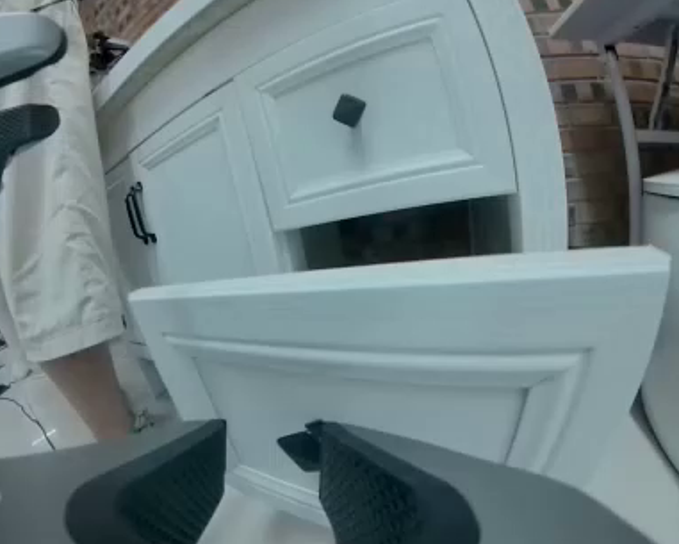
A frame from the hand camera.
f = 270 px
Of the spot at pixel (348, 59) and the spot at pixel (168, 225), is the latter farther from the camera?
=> yes
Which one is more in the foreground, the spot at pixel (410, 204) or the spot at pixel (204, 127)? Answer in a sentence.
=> It's the spot at pixel (410, 204).
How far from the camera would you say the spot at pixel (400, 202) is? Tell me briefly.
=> Roughly 293 millimetres.
